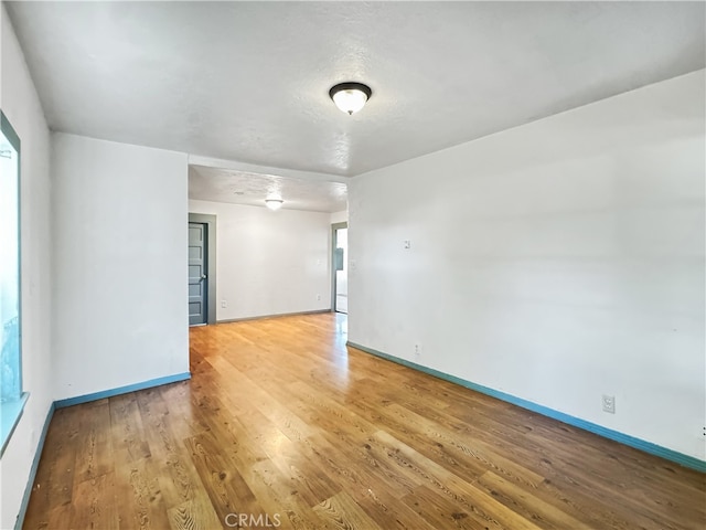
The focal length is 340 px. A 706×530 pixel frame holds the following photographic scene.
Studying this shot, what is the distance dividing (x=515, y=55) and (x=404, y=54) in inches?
24.3

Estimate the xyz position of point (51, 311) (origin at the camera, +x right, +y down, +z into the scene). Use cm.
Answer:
(-259, 40, 291)

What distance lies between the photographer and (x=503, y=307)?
3.06 metres

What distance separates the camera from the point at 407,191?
398 centimetres

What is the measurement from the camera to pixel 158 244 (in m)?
3.46

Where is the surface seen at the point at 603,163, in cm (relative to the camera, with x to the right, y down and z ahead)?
(180, -73, 243)

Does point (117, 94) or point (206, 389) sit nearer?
point (117, 94)

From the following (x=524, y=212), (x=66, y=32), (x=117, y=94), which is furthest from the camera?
(x=524, y=212)

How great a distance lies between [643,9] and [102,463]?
3.84m

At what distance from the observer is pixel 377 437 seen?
244 centimetres

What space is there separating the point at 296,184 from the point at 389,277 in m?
1.93

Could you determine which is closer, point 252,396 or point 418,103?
point 418,103

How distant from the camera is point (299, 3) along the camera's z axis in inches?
57.4

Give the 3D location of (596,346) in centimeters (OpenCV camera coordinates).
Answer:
(179, 60, 249)

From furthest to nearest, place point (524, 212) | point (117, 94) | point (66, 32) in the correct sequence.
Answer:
point (524, 212)
point (117, 94)
point (66, 32)

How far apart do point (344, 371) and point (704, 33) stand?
3681mm

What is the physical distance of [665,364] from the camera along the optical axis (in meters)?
2.19

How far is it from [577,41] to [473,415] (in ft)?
8.55

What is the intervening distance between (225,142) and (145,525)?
2946 mm

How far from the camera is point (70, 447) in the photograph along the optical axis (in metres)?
2.32

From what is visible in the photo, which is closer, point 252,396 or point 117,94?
point 117,94

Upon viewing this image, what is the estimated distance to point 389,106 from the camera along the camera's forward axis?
249 cm

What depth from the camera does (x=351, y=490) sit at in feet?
6.18
